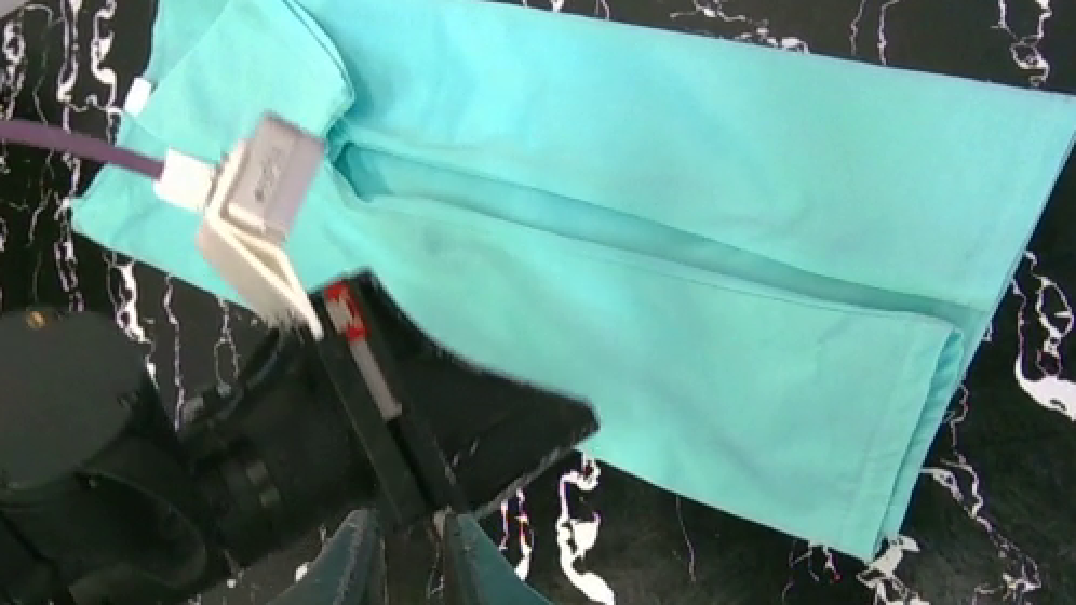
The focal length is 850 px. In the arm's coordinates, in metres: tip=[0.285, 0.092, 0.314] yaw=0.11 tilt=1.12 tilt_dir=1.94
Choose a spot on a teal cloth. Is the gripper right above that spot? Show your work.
Teal cloth: at (748, 247)
Spot straight below the gripper: (709, 564)
Offset right in the image ≈ 0.031 m
Offset up in the image ≈ 0.154 m
Image right, in the arm's axes = (cos(yaw), sin(yaw)) = (cos(0.11), sin(0.11)) = (0.994, 0.110)
Image up, in the arm's axes = (-sin(yaw), cos(yaw)) = (-0.110, 0.994)
Move = offset right × image right + offset up × image up = 0.031 × (0.994, 0.110) + 0.154 × (-0.110, 0.994) = (0.014, 0.156) m
Goal = tip + move = (0.285, 0.092) + (0.014, 0.156) = (0.299, 0.248) m
Length of the move = √(0.014² + 0.156²) = 0.157 m
Lined up (within 0.02 m)? 0.157 ≥ 0.02, so no
